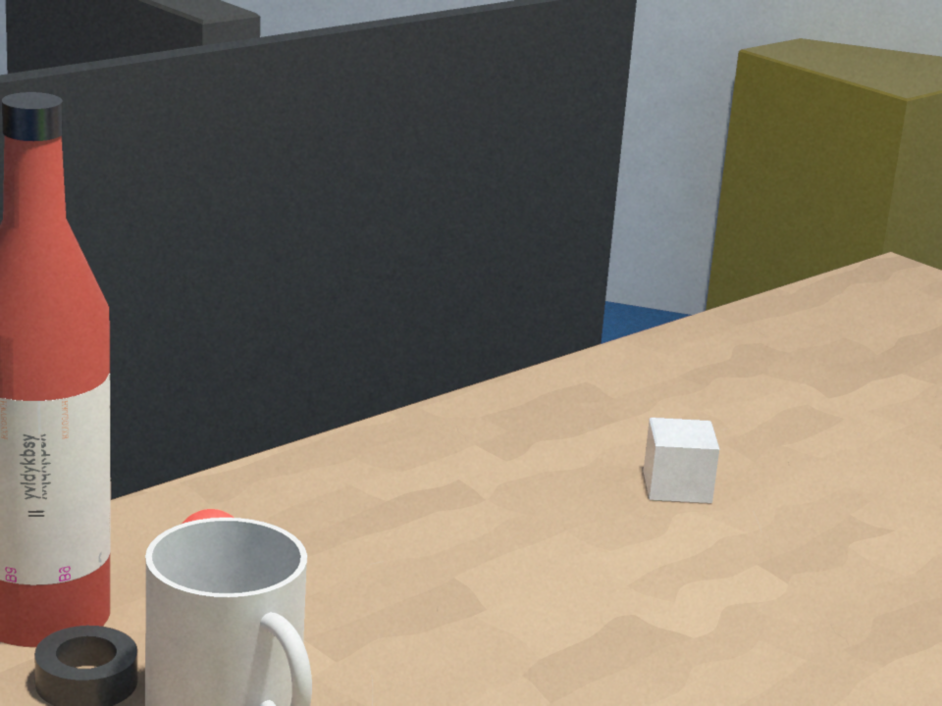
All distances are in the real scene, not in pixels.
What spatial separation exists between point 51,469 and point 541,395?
1.588 ft

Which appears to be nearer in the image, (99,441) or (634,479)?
(99,441)

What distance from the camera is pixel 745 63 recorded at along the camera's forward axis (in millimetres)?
3691

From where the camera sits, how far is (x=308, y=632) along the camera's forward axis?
1100 mm

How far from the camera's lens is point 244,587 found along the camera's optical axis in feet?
3.41

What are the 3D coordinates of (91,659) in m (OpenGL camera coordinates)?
(-0.206, -0.167, -1.052)

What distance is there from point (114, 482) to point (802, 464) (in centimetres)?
64.1

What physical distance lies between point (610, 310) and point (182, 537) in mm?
3098

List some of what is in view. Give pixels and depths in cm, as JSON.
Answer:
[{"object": "bottle", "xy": [49, 394], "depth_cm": 100.9}]

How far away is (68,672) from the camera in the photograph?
101.3cm

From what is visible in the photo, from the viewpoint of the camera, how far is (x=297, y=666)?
0.95 meters

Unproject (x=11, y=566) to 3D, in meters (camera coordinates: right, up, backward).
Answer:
(-0.249, -0.116, -1.047)

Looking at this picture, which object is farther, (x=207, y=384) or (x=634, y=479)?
(x=207, y=384)

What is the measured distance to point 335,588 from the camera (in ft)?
3.76

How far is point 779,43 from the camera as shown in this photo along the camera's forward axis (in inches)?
147.94

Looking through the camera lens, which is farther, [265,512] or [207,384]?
[207,384]

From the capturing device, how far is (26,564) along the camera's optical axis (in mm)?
1046

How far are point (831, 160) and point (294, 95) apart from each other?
2.09 metres
